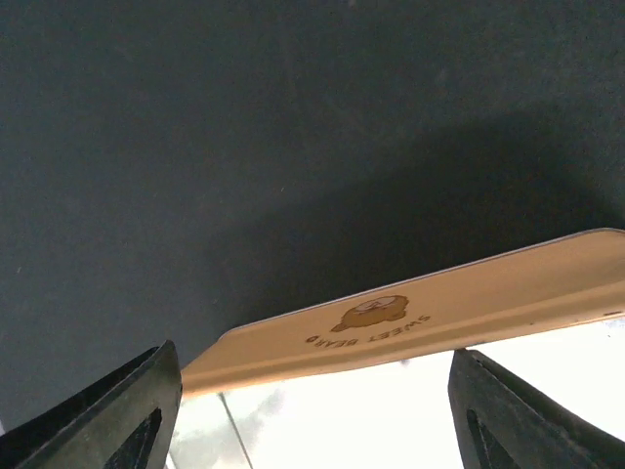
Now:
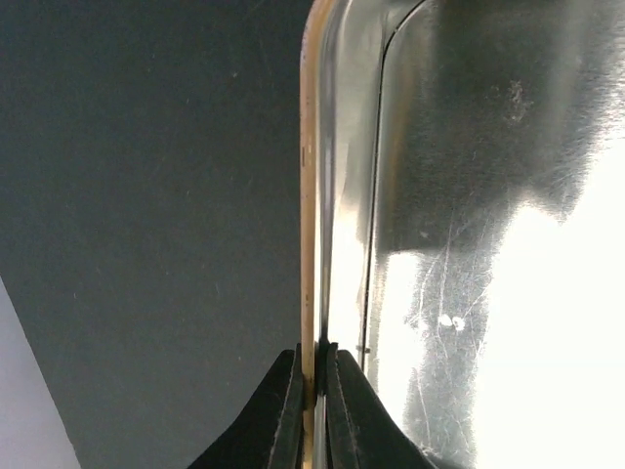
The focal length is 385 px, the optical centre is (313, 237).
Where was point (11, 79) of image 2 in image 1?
[41, 295]
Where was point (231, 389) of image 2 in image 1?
out of view
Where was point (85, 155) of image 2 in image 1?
[101, 350]
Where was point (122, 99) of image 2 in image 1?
[132, 310]
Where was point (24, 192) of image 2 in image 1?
[44, 378]
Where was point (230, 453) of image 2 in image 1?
on the gripper
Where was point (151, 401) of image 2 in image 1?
out of view
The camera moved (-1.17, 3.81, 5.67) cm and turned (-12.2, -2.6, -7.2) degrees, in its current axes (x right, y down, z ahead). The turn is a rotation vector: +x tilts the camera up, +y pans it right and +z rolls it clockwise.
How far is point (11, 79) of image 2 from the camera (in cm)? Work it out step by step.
Match in image 1: (41, 295)
Lens distortion: small
Corrected for the turn = (41, 295) rotated by (12.2, 2.6, 7.2) degrees = (67, 180)
Parallax in y = 180 - 79 = 101 px
Pixels from centre = 180 - 237 = -57 px
Depth = (focal length × move down - pixels from centre × move ahead) / parallax = (385 × 3.81 - (-57) × 5.67) / 101 = (1466.85 - (-323.19)) / 101 = 1790.04 / 101 = 17.7 cm
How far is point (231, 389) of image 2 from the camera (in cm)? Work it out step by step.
Match in image 1: out of view, so can't triangulate
Depth by eye ≈ 18.4 cm
